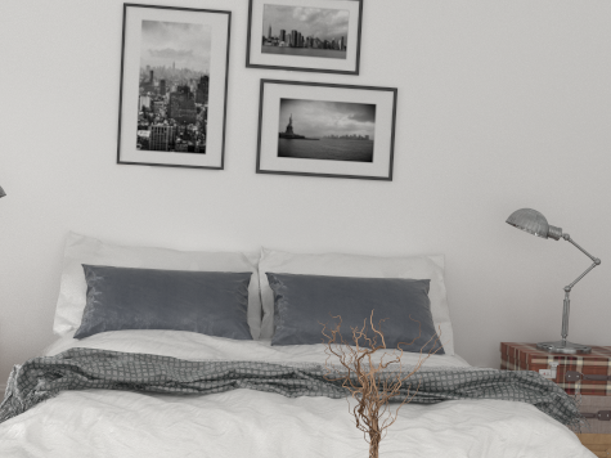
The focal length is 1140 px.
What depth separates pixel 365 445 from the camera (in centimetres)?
366

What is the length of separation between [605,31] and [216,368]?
3.15 metres

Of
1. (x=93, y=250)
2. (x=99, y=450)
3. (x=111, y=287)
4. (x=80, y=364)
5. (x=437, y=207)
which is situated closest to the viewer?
(x=99, y=450)

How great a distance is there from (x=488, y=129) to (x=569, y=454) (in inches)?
105

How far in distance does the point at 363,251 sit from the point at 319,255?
358 millimetres

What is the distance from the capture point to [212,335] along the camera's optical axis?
5.23 meters

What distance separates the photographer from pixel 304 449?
3641 millimetres

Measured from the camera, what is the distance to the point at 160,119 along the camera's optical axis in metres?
5.85

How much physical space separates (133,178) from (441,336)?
176 cm

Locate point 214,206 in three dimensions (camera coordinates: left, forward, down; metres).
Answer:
(0.47, 5.90, -0.11)

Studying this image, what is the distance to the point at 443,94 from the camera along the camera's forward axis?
6.04m

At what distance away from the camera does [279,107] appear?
5.93m

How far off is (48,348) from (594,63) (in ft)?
10.6

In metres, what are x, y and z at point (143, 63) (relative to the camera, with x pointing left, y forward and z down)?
(0.82, 5.83, -0.84)

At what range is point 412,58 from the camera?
6018 mm

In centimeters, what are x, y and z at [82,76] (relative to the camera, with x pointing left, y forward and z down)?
(112, 580, -77)

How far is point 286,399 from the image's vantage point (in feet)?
13.1

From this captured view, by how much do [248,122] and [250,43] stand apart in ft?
1.33

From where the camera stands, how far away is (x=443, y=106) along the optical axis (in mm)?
6047

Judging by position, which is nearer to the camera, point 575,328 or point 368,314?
point 368,314

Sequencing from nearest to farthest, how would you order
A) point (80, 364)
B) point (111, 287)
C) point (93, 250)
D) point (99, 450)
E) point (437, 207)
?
point (99, 450)
point (80, 364)
point (111, 287)
point (93, 250)
point (437, 207)

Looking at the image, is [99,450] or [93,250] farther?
[93,250]

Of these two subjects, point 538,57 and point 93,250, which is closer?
point 93,250
